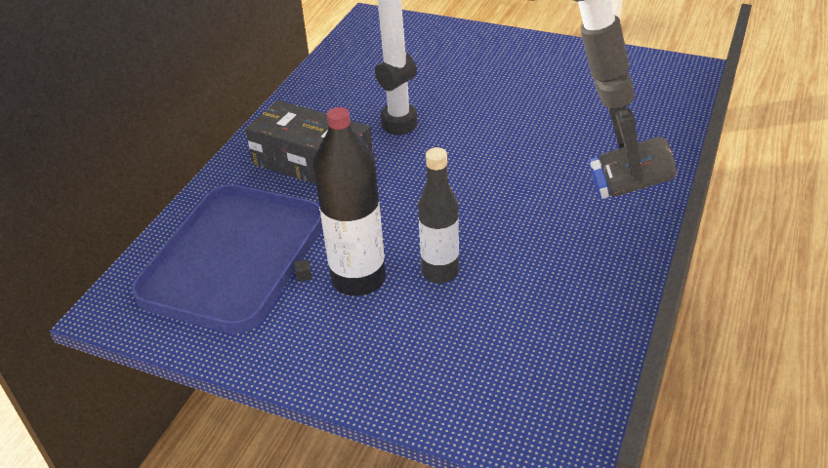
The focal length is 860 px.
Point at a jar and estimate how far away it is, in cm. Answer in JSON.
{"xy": [618, 171], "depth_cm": 126.0}
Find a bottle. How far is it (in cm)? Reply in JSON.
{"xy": [438, 221], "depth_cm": 126.8}
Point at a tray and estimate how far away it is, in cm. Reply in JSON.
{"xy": [229, 258], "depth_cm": 141.4}
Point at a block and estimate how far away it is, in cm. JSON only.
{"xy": [303, 270], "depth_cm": 135.7}
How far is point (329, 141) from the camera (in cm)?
118.0
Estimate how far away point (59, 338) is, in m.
1.323
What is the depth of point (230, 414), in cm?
203.2
